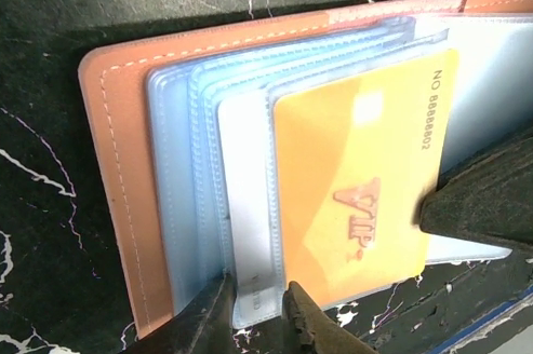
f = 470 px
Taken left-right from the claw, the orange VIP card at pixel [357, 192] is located three centimetres to the right.
